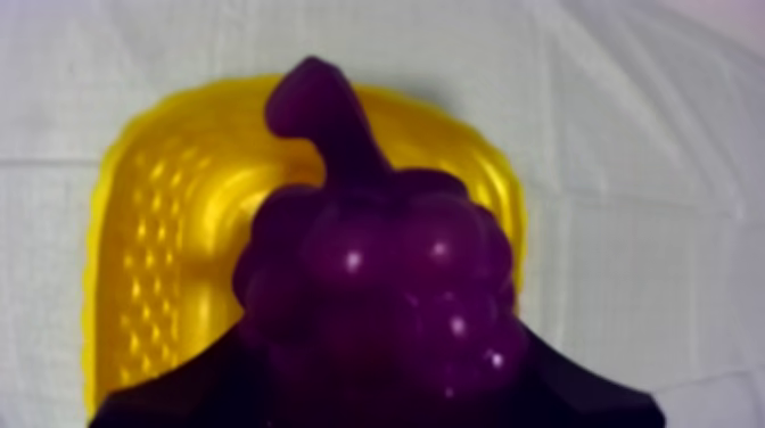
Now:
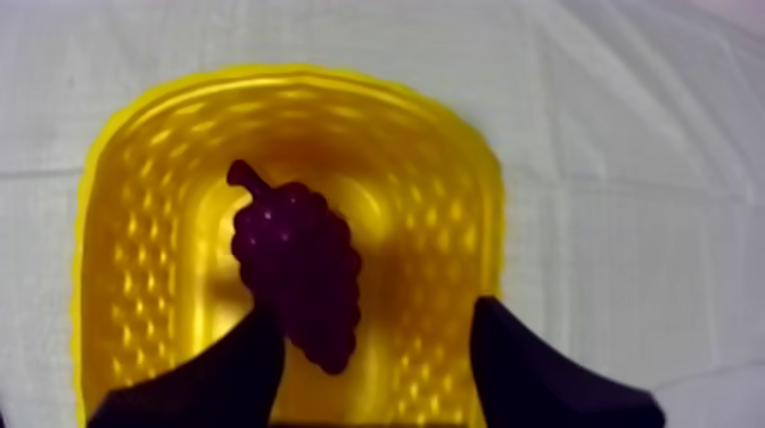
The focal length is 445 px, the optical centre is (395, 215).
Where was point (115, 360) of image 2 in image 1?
[122, 366]
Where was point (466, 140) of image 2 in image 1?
[489, 160]
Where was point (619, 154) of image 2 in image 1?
[620, 168]
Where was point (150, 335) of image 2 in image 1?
[155, 339]
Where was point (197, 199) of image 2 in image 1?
[204, 198]
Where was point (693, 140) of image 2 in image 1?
[691, 157]
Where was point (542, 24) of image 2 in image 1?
[554, 35]
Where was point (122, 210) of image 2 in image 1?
[132, 213]
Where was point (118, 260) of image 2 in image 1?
[128, 266]
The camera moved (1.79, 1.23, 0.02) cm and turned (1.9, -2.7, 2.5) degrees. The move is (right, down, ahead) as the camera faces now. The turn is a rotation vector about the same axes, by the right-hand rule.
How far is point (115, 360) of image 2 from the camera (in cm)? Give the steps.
Match in image 1: (122, 366)
Lens distortion: too large to triangulate
Estimated depth ≈ 16.8 cm
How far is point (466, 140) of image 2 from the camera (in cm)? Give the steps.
Match in image 1: (489, 160)
Lens distortion: small
With the camera's turn undone = (489, 160) rotated by (-1.9, 2.7, -2.5) degrees = (509, 170)
Disparity in x = 509 - 466 = 43 px
Pixels from centre = 509 - 395 = 114 px
Depth = (focal length · move right - pixels from centre · move ahead) / disparity = (445 · 1.79 - 114 · 0.02) / 43 = (796.55 - 2.28) / 43 = 794.27 / 43 = 18.5 cm
